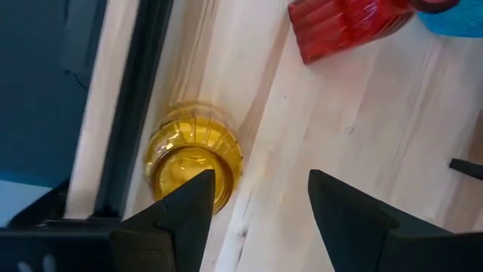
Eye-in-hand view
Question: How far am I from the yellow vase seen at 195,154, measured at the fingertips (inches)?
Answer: Approximately 1.4 in.

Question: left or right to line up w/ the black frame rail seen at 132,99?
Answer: Easy: left.

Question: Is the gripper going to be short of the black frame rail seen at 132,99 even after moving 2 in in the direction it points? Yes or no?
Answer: Yes.

